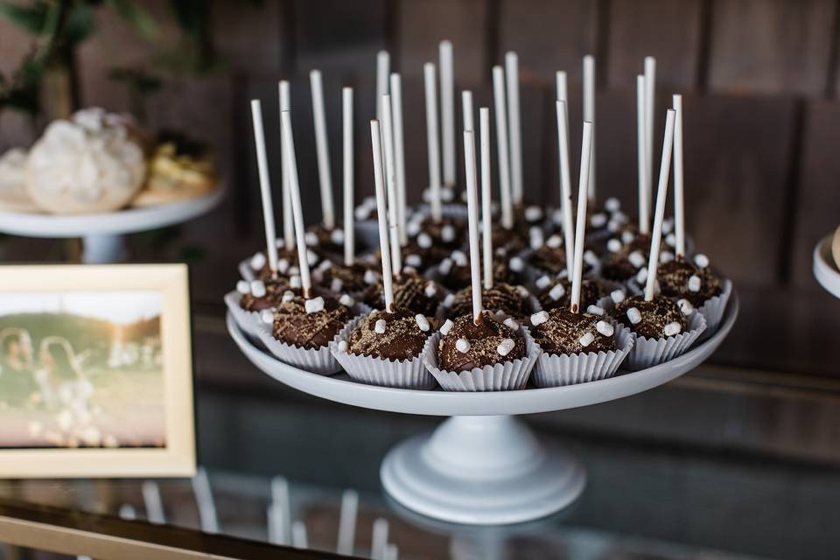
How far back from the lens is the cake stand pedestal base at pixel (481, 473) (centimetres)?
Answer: 79.9 cm
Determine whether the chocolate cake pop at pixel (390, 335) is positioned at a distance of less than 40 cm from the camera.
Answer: no
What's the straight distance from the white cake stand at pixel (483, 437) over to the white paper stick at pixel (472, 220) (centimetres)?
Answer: 15.0 cm
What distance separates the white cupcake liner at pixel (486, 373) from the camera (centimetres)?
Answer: 70.7 cm
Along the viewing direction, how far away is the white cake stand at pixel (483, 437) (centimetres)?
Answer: 80.5 cm
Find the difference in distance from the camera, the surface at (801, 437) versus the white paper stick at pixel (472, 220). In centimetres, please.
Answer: 13.8 cm
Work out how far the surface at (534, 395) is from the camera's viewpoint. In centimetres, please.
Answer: 70.3 cm
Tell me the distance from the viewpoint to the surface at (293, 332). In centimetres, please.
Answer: 74.2 cm
